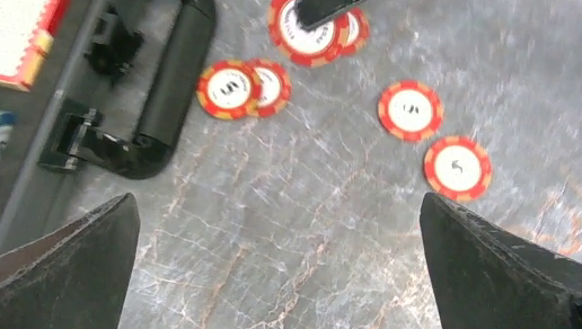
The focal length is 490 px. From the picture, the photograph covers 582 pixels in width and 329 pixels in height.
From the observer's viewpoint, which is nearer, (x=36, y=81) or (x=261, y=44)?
(x=36, y=81)

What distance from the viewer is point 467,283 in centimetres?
11.3

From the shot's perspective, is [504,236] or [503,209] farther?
[503,209]

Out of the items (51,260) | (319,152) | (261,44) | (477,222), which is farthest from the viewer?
(261,44)

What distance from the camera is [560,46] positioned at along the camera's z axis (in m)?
0.317

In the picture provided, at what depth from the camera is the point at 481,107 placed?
304 millimetres

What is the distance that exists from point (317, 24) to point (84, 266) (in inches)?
5.23

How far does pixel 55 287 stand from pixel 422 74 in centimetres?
26.5

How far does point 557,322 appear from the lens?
0.078 metres

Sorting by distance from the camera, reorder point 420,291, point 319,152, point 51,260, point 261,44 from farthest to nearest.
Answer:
1. point 261,44
2. point 319,152
3. point 420,291
4. point 51,260

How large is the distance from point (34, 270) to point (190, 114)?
8.67 inches

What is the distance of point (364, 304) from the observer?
270 mm

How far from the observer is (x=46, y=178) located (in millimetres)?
244

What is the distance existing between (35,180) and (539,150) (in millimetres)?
282

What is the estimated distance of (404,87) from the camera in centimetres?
30.5

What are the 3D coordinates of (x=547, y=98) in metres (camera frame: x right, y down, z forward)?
(0.162, -0.042, 0.306)

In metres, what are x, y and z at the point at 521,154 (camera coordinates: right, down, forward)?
(0.139, -0.006, 0.295)

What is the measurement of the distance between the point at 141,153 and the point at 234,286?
0.293 feet

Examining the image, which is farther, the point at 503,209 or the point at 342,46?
the point at 342,46

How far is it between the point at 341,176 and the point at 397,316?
0.084 metres

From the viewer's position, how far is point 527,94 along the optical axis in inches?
12.09

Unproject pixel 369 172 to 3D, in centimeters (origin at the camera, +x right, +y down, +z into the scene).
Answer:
(4.7, 0.5, 29.2)

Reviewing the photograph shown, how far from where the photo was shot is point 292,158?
0.965 ft
